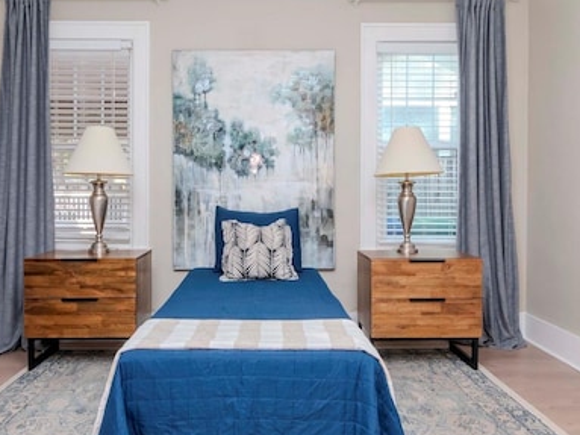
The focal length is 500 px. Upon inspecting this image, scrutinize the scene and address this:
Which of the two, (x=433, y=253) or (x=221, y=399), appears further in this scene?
(x=433, y=253)

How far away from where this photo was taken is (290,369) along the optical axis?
72.0 inches

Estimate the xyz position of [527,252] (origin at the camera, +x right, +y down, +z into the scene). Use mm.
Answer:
(1763, 251, 3970)

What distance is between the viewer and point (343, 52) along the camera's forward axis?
3769mm

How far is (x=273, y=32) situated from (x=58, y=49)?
1623 mm

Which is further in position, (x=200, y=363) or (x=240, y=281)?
(x=240, y=281)

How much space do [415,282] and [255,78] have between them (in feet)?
6.02

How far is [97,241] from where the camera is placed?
3.24 metres

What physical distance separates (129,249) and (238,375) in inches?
81.6

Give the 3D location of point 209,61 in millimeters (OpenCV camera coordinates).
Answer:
(-605, -1168, 3654)

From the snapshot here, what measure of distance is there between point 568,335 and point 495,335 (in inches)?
17.7

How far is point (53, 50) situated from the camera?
3558 mm

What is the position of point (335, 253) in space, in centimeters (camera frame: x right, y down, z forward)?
(33, 27, 382)

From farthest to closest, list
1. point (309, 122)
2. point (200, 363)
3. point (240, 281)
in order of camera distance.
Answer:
1. point (309, 122)
2. point (240, 281)
3. point (200, 363)

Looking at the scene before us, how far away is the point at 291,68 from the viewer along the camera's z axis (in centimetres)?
371

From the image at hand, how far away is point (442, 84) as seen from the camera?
153 inches

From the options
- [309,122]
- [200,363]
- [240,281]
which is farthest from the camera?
[309,122]

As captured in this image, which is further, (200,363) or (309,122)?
(309,122)

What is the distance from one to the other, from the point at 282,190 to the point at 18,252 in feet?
6.37

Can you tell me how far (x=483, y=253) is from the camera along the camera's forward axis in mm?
3751

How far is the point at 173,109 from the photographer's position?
3.65m

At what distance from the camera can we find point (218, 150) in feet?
12.1

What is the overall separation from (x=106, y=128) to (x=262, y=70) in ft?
4.05
